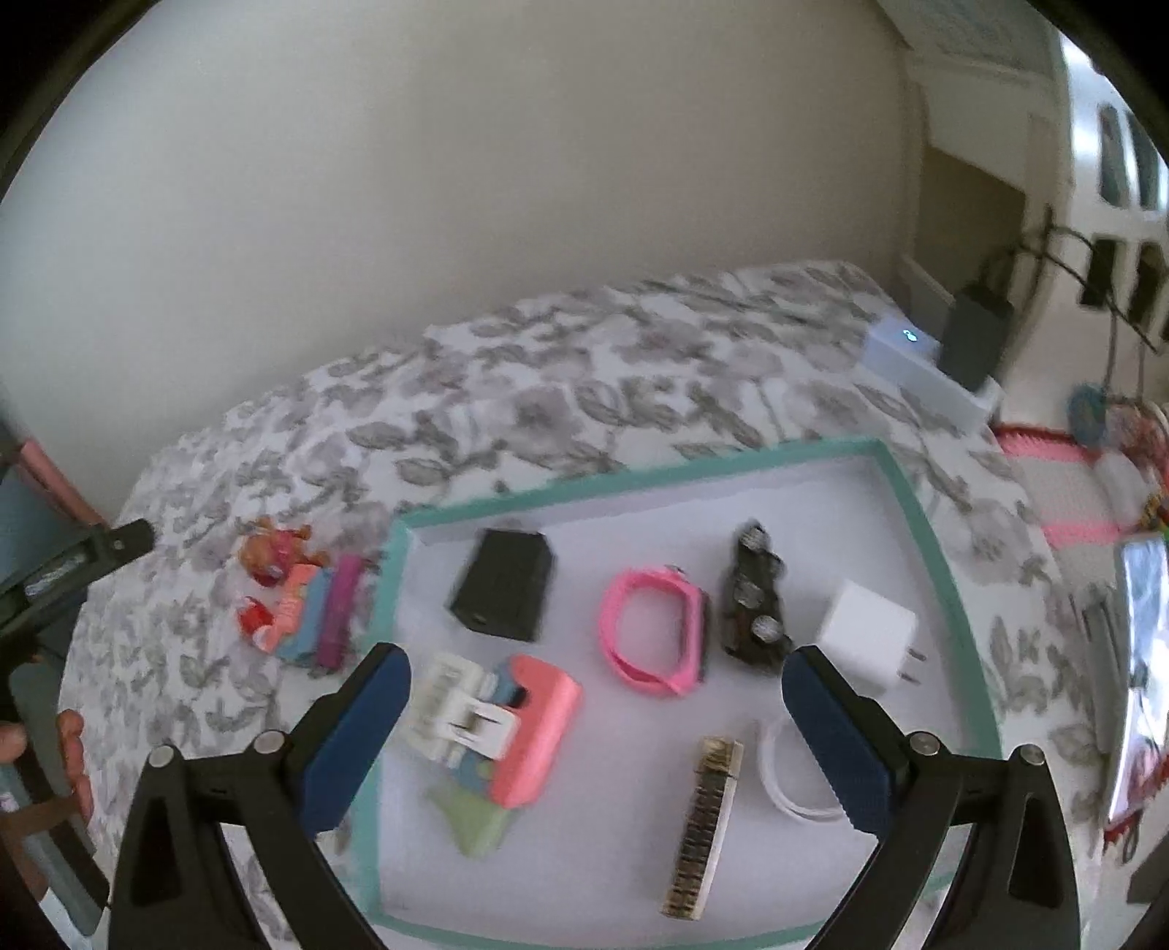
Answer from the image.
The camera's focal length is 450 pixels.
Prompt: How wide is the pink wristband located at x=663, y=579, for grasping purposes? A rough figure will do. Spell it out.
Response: Five centimetres

